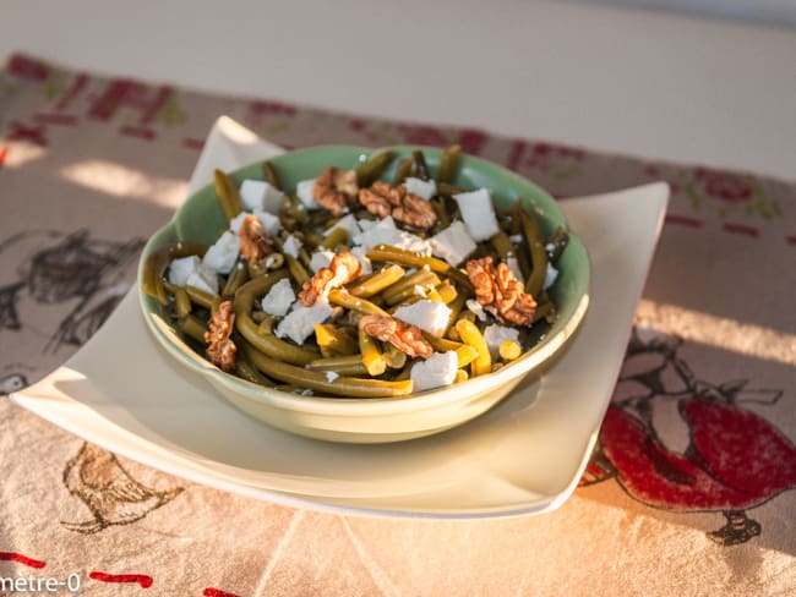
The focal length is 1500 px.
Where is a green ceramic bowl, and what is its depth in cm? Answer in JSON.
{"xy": [377, 410], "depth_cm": 50.1}
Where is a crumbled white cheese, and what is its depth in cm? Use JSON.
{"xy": [425, 316], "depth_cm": 53.1}
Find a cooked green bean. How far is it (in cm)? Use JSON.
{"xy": [323, 382], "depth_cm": 52.0}
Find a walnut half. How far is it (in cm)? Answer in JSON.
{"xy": [398, 206], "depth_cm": 59.5}
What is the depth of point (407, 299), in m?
0.547
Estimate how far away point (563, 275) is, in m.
0.576
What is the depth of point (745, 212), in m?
0.704
